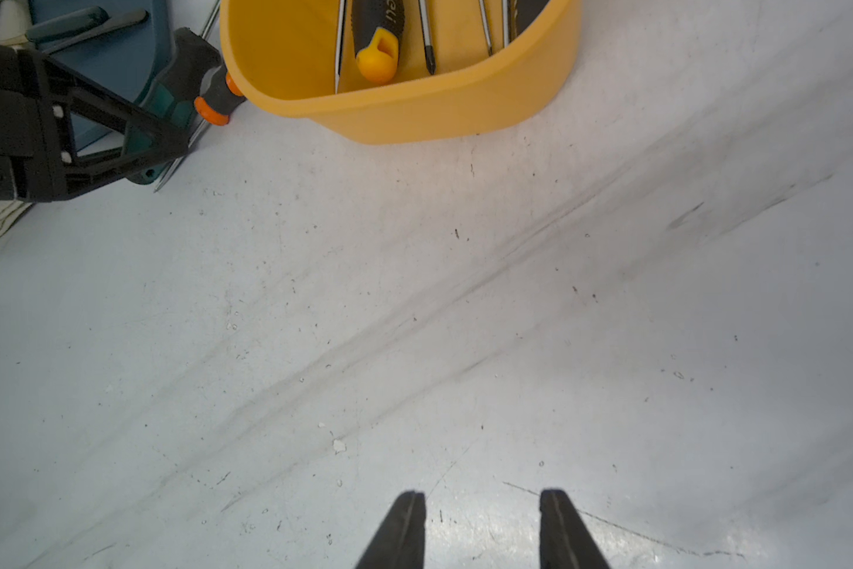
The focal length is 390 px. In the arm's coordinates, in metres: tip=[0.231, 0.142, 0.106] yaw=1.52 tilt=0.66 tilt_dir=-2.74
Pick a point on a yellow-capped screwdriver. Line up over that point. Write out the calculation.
Yellow-capped screwdriver: at (376, 9)
Spot straight below the gripper: (547, 428)
Offset right in the picture ≈ -0.076 m
Offset up in the picture ≈ 0.191 m
Picture right, in the arm's axes = (cos(yaw), sin(yaw)) = (cos(1.52), sin(1.52)) = (0.051, 0.999)
Picture up, in the arm's axes = (-sin(yaw), cos(yaw)) = (-0.999, 0.051)
Move = offset right · picture right + offset up · picture up = -0.076 · (0.051, 0.999) + 0.191 · (-0.999, 0.051) = (-0.195, -0.066) m
Target = tip + move = (0.231, 0.142) + (-0.195, -0.066) = (0.036, 0.076) m
Length of the move = √((-0.195)² + (-0.066)²) = 0.206 m
Lined up already (within 0.02 m)? 0.206 ≥ 0.02, so no
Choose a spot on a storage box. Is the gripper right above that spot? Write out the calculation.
Storage box: at (421, 112)
Spot straight below the gripper: (547, 428)
Offset right in the picture ≈ -0.041 m
Offset up in the picture ≈ 0.126 m
Picture right, in the arm's axes = (cos(yaw), sin(yaw)) = (cos(1.52), sin(1.52)) = (0.051, 0.999)
Picture up, in the arm's axes = (-sin(yaw), cos(yaw)) = (-0.999, 0.051)
Move = offset right · picture right + offset up · picture up = -0.041 · (0.051, 0.999) + 0.126 · (-0.999, 0.051) = (-0.128, -0.035) m
Target = tip + move = (0.231, 0.142) + (-0.128, -0.035) = (0.103, 0.107) m
Length of the move = √((-0.128)² + (-0.035)²) = 0.133 m
Lined up (within 0.02 m)? 0.133 ≥ 0.02, so no
